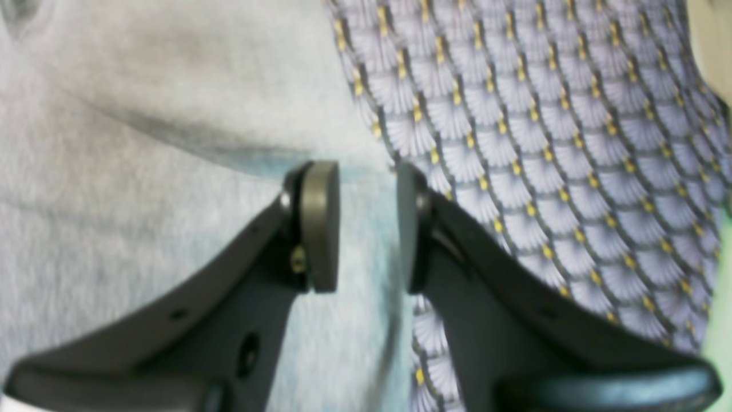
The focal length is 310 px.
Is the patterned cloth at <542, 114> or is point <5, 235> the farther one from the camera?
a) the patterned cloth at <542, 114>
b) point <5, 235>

a)

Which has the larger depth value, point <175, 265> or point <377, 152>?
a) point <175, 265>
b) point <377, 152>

b)

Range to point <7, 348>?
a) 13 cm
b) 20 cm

a)

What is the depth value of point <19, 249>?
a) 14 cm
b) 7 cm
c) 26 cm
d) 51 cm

a)

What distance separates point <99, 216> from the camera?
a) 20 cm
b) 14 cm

b)

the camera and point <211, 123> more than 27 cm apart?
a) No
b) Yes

a)

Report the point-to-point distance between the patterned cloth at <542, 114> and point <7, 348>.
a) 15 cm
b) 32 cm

b)

